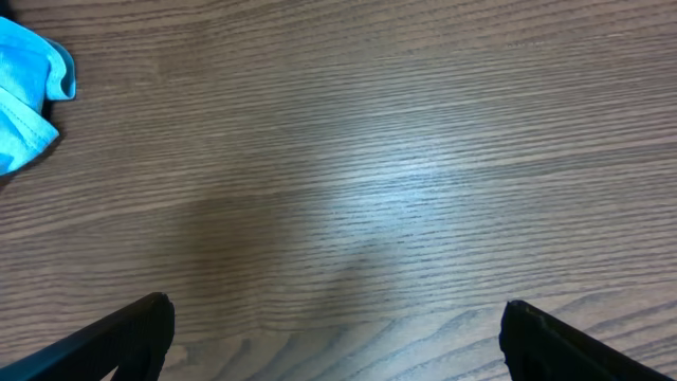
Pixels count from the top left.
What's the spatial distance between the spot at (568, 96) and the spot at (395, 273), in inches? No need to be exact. ~7 in
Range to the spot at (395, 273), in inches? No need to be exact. ~9 in
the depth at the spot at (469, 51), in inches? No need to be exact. ~9 in
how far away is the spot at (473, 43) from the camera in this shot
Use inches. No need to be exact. ~9 in
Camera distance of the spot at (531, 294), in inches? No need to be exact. ~9 in
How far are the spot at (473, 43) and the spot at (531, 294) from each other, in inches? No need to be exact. ~7 in
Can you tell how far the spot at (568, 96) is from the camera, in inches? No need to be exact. ~9 in
